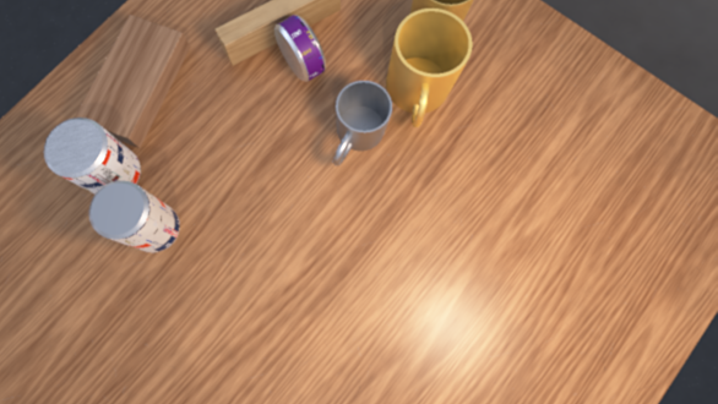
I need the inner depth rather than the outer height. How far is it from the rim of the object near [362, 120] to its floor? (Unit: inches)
2.7
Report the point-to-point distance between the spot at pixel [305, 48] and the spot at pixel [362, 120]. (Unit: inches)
4.9
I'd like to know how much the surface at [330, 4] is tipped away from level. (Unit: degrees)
90
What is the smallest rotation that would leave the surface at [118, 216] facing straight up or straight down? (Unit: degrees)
0
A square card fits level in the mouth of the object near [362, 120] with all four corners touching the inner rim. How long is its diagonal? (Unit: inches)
2.6
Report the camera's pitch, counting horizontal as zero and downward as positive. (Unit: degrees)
76
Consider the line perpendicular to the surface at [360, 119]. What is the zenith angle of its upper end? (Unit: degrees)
0
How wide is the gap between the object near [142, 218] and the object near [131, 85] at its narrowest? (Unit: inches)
3.3
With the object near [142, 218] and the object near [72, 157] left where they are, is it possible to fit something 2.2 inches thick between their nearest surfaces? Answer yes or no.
No
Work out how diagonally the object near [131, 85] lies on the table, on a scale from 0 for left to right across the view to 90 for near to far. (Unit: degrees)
70
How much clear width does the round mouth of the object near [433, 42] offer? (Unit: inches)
3.3
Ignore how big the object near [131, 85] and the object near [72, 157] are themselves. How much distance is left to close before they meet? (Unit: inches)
0.3
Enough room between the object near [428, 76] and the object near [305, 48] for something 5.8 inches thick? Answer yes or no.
No
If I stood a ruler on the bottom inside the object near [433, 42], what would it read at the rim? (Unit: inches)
4.3
